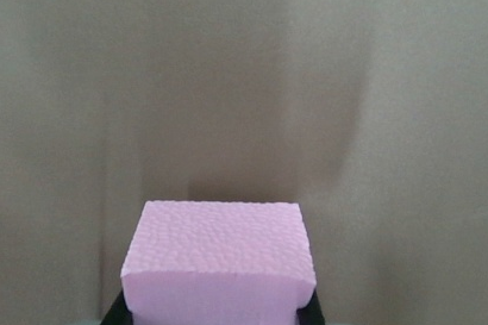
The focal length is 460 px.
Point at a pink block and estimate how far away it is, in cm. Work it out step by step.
Location: (217, 274)
Endpoints: (132, 312), (295, 312)
Size in pixels = 295 - 132 = 163 px
True size ≈ 4.8 cm
Depth = focal length · true size / size in pixels = 460 · 4.8 / 163 = 13.5 cm
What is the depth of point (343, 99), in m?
0.18
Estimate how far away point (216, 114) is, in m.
0.18
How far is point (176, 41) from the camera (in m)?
0.18
